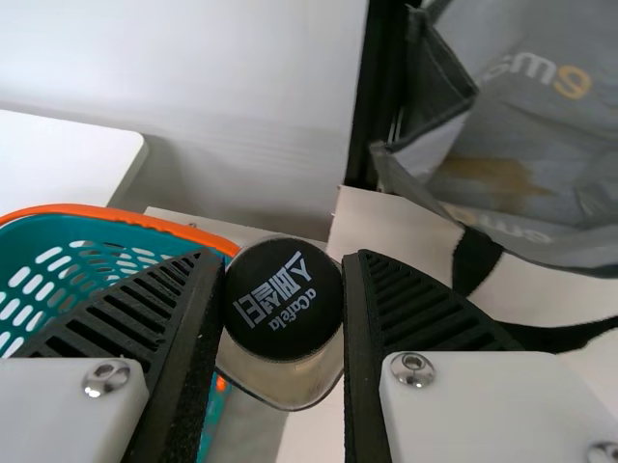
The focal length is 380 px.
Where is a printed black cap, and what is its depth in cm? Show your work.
Position in the image: (284, 286)
Opposite edges: (283, 237), (283, 360)
Size in the image = 360 - 237 = 123 px
Physical size ~ 3.7 cm
Depth = focal length * physical size / size in the image = 380 * 3.7 / 123 = 11.4 cm
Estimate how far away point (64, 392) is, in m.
0.063
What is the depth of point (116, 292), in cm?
9.6
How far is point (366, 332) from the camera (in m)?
0.087
